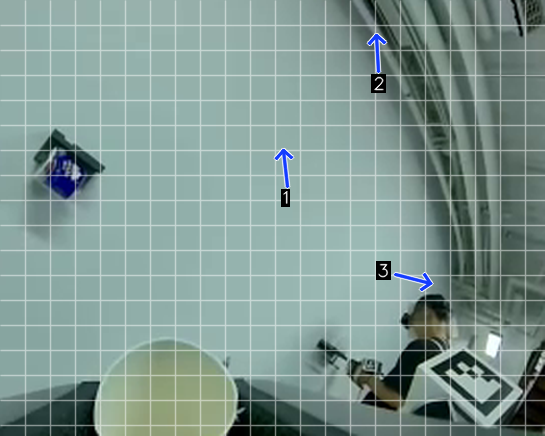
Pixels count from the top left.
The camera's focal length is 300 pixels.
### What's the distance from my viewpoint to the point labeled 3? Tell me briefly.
Close to 3.03 meters.

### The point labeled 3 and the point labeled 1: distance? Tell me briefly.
Around 2.47 meters, point to point.

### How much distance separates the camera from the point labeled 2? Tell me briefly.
Roughly 1.53 meters from the viewpoint.

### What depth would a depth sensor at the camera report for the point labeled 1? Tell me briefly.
1.28 meters from the camera.

